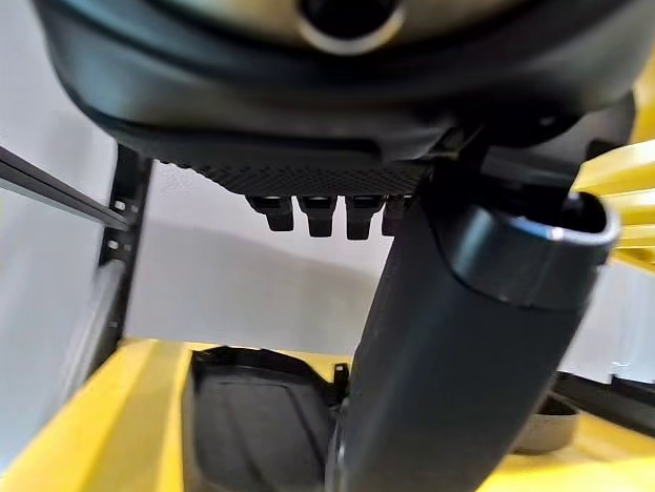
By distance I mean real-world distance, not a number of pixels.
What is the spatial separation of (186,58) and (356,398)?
8.8 centimetres

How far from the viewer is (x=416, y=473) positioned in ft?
0.264

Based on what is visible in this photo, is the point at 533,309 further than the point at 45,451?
No

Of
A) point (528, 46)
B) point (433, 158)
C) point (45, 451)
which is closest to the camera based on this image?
point (528, 46)

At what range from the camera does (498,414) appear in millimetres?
68

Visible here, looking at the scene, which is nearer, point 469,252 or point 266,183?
point 469,252

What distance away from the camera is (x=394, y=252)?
83mm

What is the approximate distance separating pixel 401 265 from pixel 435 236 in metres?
0.014

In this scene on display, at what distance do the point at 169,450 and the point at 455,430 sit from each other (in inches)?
7.68

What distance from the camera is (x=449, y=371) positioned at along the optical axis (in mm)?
65

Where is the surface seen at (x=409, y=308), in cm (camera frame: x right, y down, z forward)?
(1.9, 1.5, 7.3)

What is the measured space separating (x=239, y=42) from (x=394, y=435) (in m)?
0.087

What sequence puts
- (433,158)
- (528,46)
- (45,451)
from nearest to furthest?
1. (528,46)
2. (433,158)
3. (45,451)

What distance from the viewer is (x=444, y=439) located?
72 millimetres

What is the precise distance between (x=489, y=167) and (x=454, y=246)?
16mm

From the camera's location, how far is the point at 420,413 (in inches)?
2.78

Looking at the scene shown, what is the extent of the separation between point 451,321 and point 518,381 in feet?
0.069

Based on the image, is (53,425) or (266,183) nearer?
(266,183)

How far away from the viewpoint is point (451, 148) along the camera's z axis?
0.064 m

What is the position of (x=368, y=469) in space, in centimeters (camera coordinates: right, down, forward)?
(1.1, 6.1, 8.5)

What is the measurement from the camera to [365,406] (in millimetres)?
86

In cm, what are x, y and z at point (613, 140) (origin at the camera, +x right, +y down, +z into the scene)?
(5.4, -2.0, 5.8)

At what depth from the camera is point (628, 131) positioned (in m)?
0.058
